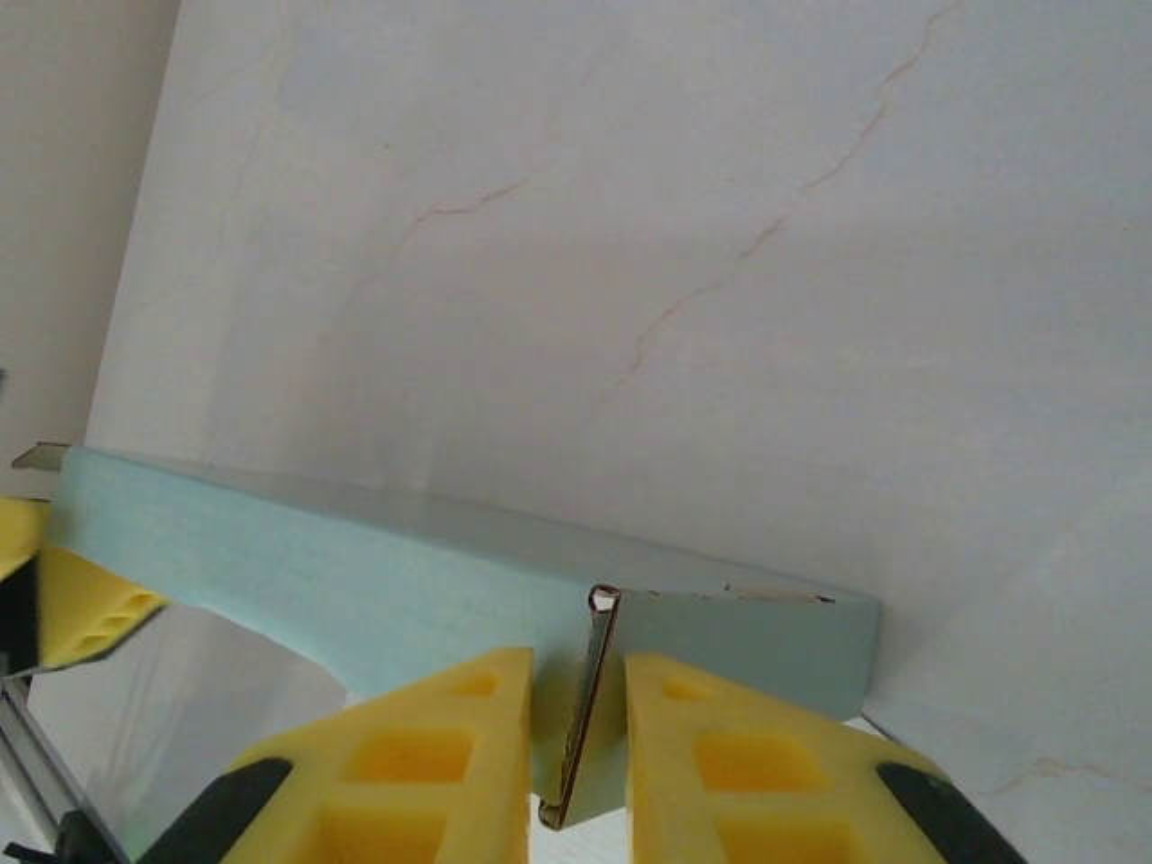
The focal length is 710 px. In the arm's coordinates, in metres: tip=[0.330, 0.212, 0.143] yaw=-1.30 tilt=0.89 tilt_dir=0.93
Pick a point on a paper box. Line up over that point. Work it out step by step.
Paper box: at (359, 575)
Spot straight below the gripper: (582, 684)
Gap right in the picture: about -0.047 m
Gap up in the picture: about 0.014 m
Picture right, in the arm's axes = (cos(yaw), sin(yaw)) = (cos(-1.30), sin(-1.30)) = (0.267, -0.964)
Picture up, in the arm's axes = (-sin(yaw), cos(yaw)) = (0.964, 0.267)
Move = gap right * picture right + gap up * picture up = -0.047 * (0.267, -0.964) + 0.014 * (0.964, 0.267) = (0.001, 0.049) m
Goal = tip + move = (0.330, 0.212) + (0.001, 0.049) = (0.331, 0.261) m
Distance to move = sqrt(0.001^2 + 0.049^2) = 0.049 m
Lined up before the move (within 0.02 m)? 0.049 >= 0.02, so no
